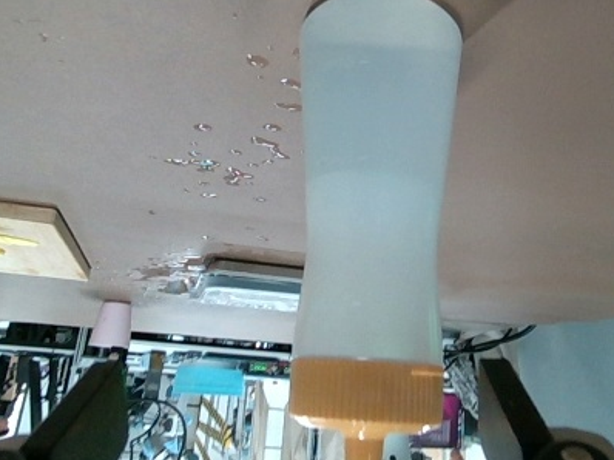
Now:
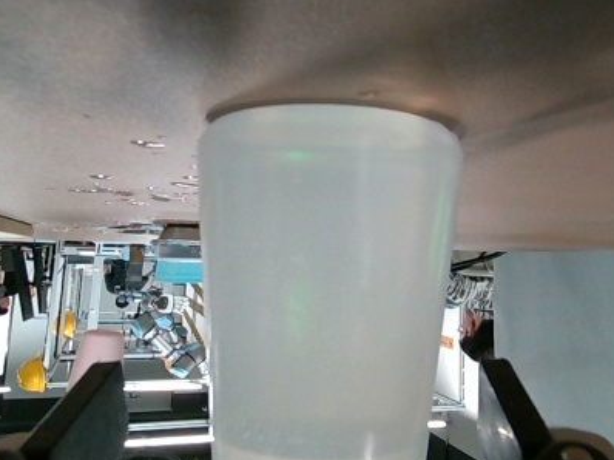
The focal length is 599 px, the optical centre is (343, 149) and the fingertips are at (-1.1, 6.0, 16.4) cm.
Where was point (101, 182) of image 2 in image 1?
[196, 141]
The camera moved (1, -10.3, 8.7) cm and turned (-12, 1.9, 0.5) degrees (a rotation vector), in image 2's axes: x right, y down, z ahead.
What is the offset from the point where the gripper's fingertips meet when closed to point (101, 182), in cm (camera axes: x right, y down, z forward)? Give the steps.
Match in image 1: (196, 141)
Lens distortion: small
With the camera's turn undone = (196, 141) rotated by (12, -1.9, -0.5) degrees = (170, 14)
Shift in y = 14 - 182 = -168 px
Pixels from centre = 14 - 149 = -135 px
Depth = (focal length × move down - pixels from centre × move ahead) / shift = (599 × (-10.3) - (-135) × 8.7) / (-168) = (-6169.7 - (-1174.5)) / (-168) = -4995.2 / (-168) = 29.7 cm
Right of the camera = (x - centre x) × depth / focal length = (101 - 343) × 29.7 / 599 = -12.0 cm
Down from the camera = (y - centre y) × depth / focal length = (182 - 149) × 29.7 / 599 = 1.6 cm
Offset = (right, down, depth) - fingertips = (-12.0, 1.6, 29.7) - (-1.1, 6.0, 16.4) = (-10.9, -4.4, 13.3) cm
Is that point where the fingertips would close? no
